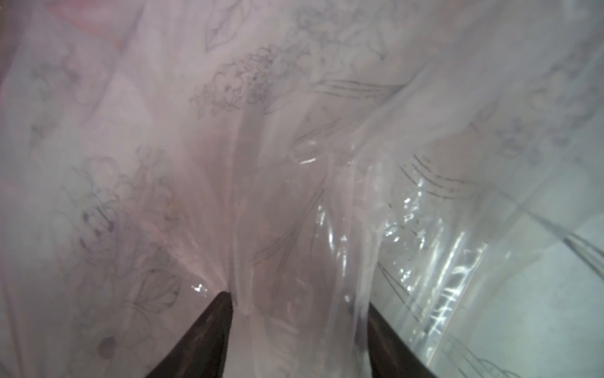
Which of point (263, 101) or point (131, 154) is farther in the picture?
point (131, 154)

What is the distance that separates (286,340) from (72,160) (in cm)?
19.8

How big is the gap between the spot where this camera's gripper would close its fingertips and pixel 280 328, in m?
0.029

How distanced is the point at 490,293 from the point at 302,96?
114 mm

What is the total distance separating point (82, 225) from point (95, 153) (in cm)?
5.3

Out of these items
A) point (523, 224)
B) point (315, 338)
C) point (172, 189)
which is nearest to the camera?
point (523, 224)

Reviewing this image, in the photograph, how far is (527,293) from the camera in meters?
0.082

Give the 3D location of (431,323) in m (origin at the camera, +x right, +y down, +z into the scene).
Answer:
(0.061, 0.056, 0.091)

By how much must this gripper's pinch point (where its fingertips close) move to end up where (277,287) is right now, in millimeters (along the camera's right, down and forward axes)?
(-8, 1, 18)

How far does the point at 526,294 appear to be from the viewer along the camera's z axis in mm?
82

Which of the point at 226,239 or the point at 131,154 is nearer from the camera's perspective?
the point at 226,239

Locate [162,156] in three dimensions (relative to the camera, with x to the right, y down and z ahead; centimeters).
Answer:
(-8.3, -1.7, 13.5)

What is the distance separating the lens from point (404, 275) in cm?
9.4

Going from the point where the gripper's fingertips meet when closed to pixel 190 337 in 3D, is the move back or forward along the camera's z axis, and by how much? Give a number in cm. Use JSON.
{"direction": "back", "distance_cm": 2.7}

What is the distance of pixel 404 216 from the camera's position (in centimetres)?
9.4

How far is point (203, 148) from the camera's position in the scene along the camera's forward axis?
0.126m

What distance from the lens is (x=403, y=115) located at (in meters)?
0.093

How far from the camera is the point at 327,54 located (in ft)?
0.337

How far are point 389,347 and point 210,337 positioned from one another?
5.8 cm

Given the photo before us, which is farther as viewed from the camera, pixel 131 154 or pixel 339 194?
pixel 131 154

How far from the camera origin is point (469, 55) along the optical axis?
0.086 m

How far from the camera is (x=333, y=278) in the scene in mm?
104

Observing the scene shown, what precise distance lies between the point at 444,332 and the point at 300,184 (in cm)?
8.7

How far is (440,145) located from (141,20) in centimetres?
18.9

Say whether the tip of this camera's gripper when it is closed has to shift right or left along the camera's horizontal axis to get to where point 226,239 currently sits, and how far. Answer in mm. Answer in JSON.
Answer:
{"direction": "left", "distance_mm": 38}

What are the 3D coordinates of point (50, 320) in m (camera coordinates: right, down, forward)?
(-0.202, 0.106, 0.176)

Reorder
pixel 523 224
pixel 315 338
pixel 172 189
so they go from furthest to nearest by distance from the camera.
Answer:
pixel 172 189 > pixel 315 338 > pixel 523 224
